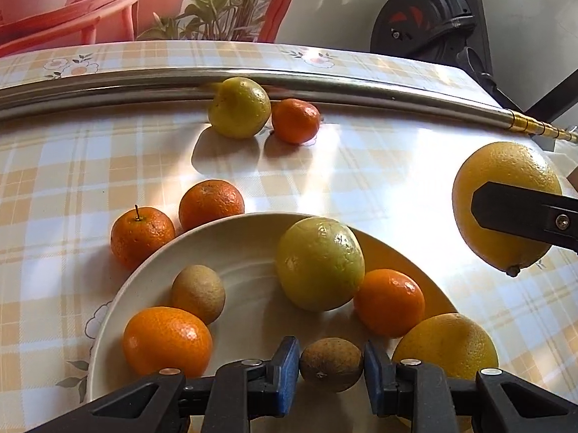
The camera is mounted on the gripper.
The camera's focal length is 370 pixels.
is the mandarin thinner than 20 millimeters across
No
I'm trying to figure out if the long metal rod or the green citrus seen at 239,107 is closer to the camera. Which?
green citrus
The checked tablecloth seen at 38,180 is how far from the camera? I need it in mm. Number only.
187
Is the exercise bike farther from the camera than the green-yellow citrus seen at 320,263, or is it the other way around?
exercise bike
